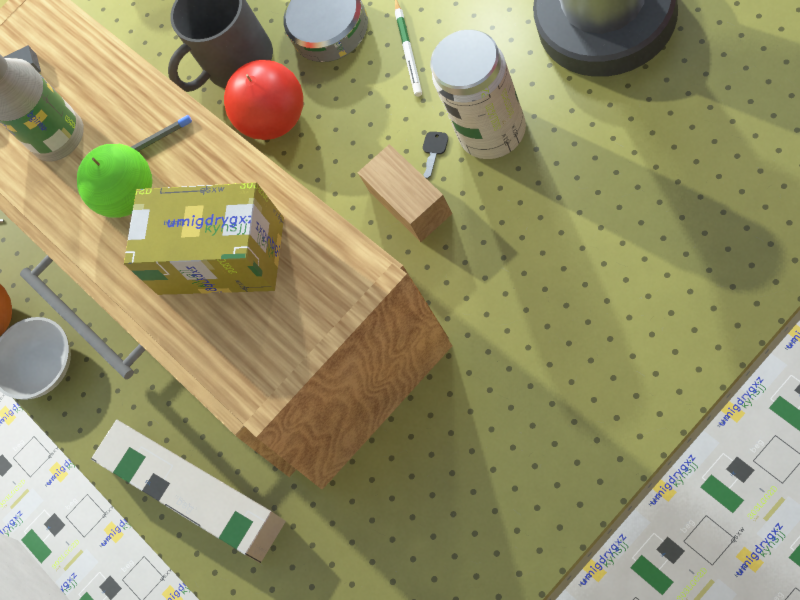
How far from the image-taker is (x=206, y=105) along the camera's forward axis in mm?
1372

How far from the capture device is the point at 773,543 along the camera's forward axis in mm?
1871

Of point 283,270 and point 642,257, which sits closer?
point 283,270

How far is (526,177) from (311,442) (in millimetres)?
341

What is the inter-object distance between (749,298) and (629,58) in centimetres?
26.4

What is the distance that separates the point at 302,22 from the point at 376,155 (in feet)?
0.63

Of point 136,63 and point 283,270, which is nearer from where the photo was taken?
point 283,270

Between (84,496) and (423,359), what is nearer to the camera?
(423,359)

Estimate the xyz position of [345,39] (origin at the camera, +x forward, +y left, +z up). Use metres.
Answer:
(1.325, 0.056, 0.268)

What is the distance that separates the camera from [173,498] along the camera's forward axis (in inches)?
45.80

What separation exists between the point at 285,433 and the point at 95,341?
0.24 meters

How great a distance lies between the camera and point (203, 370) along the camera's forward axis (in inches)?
41.64

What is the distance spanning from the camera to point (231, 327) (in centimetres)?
106.6

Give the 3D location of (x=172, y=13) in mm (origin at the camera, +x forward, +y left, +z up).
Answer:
(1315, 233, 293)

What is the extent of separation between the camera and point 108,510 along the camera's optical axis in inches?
85.43

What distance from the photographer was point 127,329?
111.3 cm

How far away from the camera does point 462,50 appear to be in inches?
45.43
